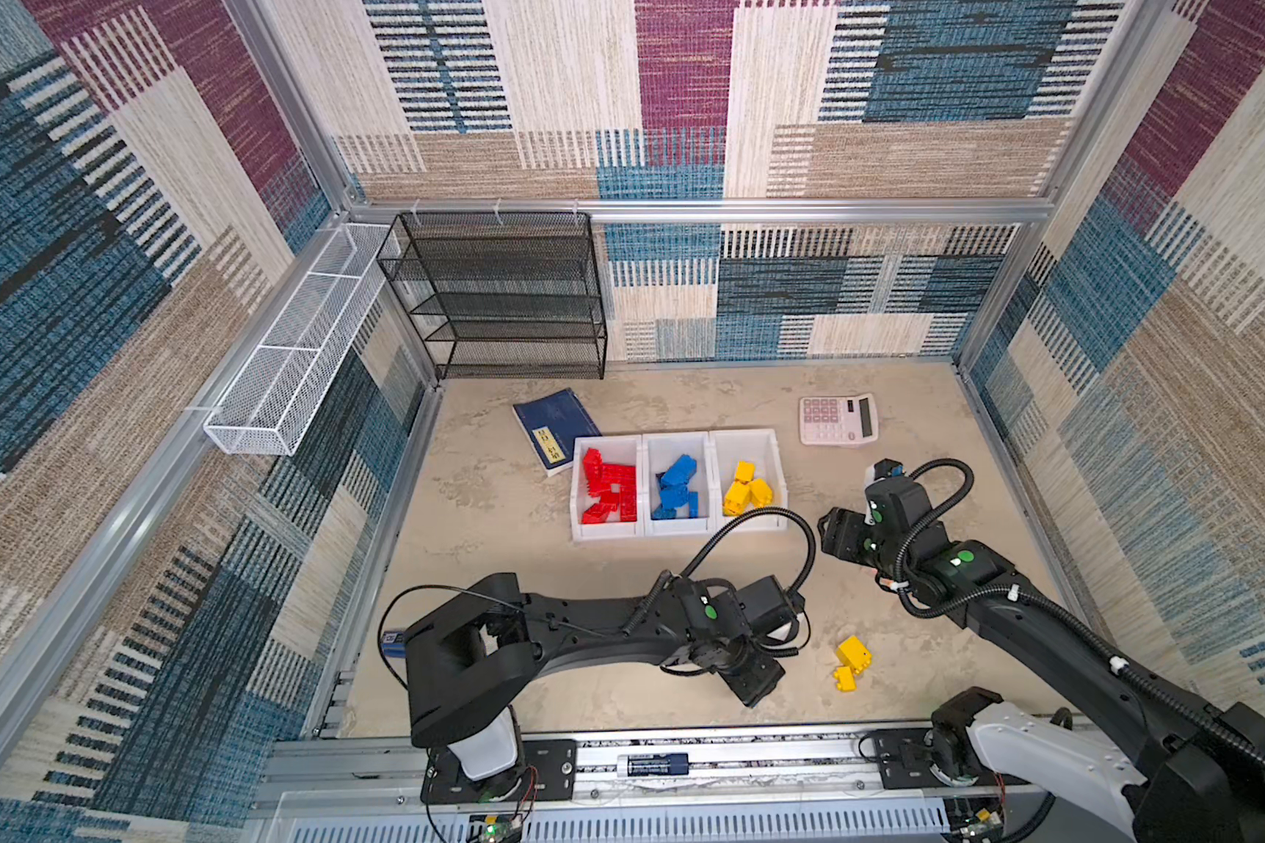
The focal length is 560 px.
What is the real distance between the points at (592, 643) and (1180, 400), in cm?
80.6
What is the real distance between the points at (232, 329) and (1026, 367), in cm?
128.1
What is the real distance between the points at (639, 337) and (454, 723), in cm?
88.3
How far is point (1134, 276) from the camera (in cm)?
80.2
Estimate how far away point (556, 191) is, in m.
0.947
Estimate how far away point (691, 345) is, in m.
1.227
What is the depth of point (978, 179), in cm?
94.6
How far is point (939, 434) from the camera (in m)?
1.115
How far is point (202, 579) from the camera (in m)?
0.665
